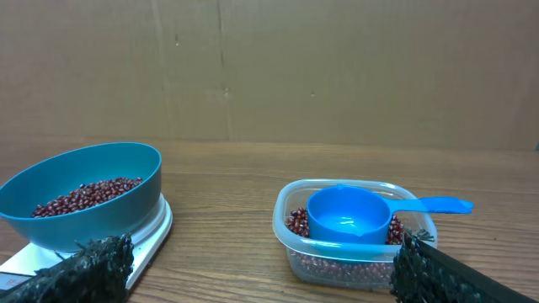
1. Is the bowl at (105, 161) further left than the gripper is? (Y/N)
Y
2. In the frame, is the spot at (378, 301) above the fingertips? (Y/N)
N
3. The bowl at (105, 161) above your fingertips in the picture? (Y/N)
Y
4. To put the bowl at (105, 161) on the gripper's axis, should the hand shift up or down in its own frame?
down
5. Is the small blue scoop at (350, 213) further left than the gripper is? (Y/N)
N
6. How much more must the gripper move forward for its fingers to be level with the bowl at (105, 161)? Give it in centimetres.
about 27.7 cm
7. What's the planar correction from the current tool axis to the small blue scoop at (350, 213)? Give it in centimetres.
right: 9.7 cm and down: 13.1 cm
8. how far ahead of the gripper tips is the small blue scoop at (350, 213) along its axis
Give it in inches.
about 7.5 in
